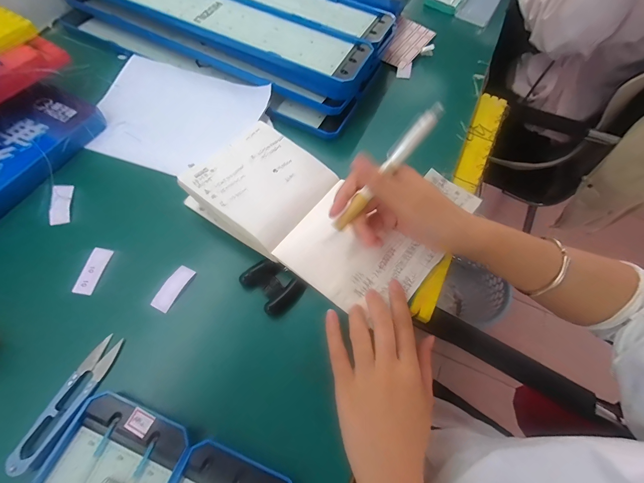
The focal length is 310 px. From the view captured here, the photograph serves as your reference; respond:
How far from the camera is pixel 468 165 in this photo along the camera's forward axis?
385 mm

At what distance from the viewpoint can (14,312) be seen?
281mm

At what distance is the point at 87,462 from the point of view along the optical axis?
226 millimetres

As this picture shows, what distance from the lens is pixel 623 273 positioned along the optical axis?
0.970 feet

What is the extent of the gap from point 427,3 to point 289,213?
0.510 metres

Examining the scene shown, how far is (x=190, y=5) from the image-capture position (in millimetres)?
422

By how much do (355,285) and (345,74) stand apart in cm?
25.6

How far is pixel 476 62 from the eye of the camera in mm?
493

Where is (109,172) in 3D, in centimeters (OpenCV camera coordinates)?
(-24.1, -7.8, 34.9)

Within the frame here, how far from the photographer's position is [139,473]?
0.736 feet

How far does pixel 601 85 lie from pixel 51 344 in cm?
104.2

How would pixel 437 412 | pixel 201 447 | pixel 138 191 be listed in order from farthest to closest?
1. pixel 437 412
2. pixel 138 191
3. pixel 201 447

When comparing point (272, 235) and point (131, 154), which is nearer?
point (272, 235)

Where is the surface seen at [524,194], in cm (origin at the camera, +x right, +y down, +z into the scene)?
(57.6, -13.5, 87.7)

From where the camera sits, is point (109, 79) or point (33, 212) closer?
point (33, 212)

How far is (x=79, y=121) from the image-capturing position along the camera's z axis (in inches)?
13.98

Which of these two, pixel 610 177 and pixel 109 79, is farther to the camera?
pixel 610 177

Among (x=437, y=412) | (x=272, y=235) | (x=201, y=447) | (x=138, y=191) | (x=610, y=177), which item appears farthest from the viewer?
(x=610, y=177)

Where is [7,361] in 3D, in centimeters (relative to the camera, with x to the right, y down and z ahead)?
(-27.7, 10.6, 27.1)

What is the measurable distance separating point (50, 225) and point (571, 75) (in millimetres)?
937

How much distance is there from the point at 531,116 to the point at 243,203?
70.5 cm

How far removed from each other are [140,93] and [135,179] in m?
0.130

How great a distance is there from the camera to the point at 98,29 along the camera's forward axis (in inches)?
17.63
